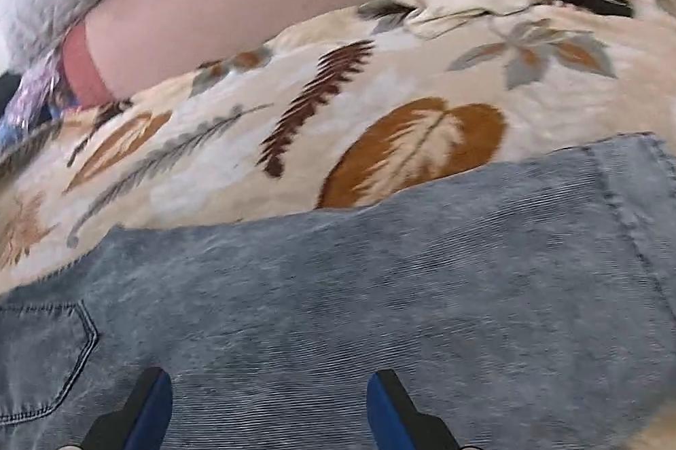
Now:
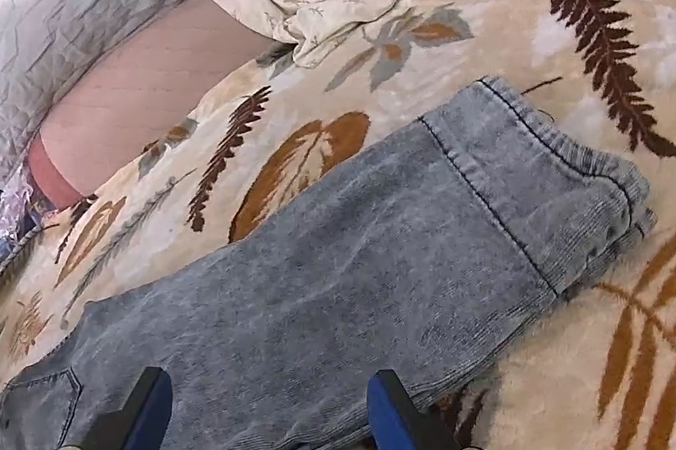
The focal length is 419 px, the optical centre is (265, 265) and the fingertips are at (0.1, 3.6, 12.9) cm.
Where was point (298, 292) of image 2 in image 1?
[433, 301]
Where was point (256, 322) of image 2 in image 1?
[374, 322]
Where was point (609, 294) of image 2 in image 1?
out of view
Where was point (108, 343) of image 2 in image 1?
[147, 289]
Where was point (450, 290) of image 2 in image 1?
[617, 356]
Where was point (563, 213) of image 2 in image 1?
out of view
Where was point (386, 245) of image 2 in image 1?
[550, 280]
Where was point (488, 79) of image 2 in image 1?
[654, 137]
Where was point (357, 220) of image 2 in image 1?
[510, 236]
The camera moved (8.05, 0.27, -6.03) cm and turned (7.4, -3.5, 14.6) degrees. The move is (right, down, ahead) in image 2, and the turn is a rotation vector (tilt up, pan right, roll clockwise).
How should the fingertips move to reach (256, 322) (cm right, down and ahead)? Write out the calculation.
Same point in image 1: (374, 322)
Lens distortion: small
With the camera's turn undone = (374, 322) rotated by (-7.4, 3.5, -14.6) degrees = (423, 345)
Parallax in x = 423 - 256 = 167 px
Pixels from centre = 423 - 265 = 158 px
Depth = (focal length * move right - pixels from centre * move ahead) / parallax = (419 * 8.05 - 158 * (-6.03)) / 167 = (3372.95 - (-952.74)) / 167 = 4325.69 / 167 = 25.9 cm
Right of the camera = (x - centre x) * depth / focal length = (256 - 265) * 25.9 / 419 = -0.6 cm
Down from the camera = (y - centre y) * depth / focal length = (322 - 265) * 25.9 / 419 = 3.5 cm
Offset = (right, down, depth) - fingertips = (-0.6, 3.5, 25.9) - (0.1, 3.6, 12.9) = (-0.7, -0.1, 13.0) cm
Would the fingertips close on that exact spot? no
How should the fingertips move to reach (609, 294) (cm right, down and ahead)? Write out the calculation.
Same point in image 1: out of view, so can't triangulate
Estimated depth: about 13.7 cm
Right of the camera: about 15.1 cm
Down from the camera: about 1.2 cm
Offset = (right, down, depth) - fingertips = (15.1, 1.2, 13.7) - (0.1, 3.6, 12.9) = (15.0, -2.4, 0.8) cm
Would the fingertips close on that exact spot? no
